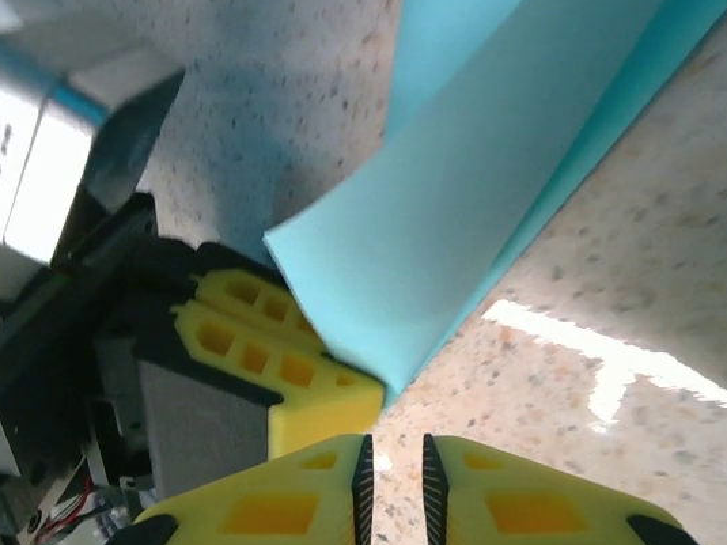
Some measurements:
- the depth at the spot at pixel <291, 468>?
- 7.7 centimetres.
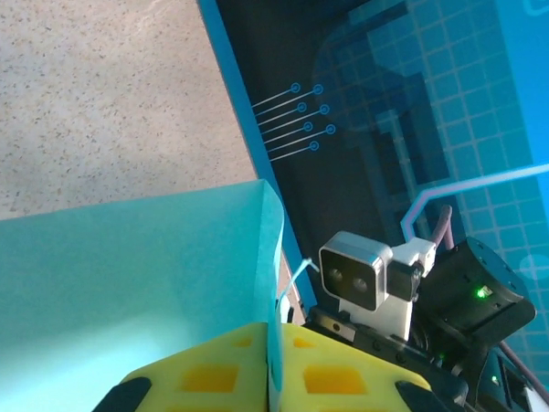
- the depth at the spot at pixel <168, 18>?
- 52.6 centimetres.
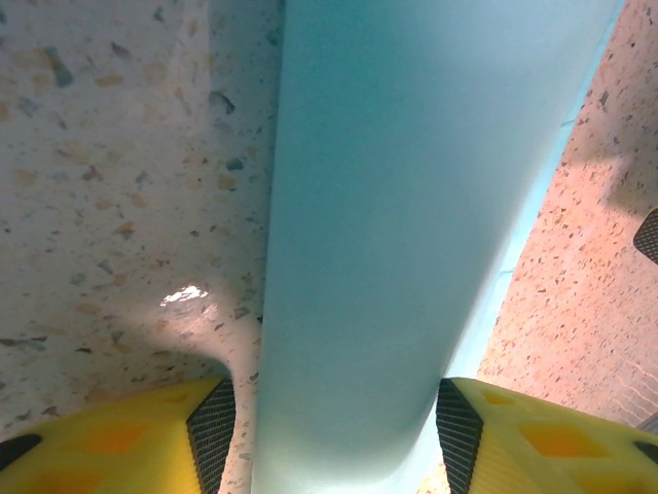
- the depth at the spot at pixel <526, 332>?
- 15.8 centimetres.
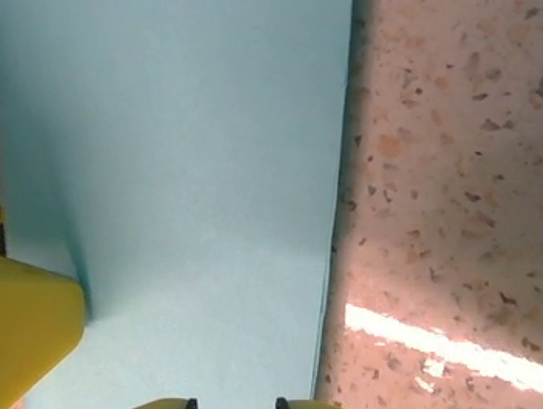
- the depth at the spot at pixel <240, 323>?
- 13.6 centimetres.
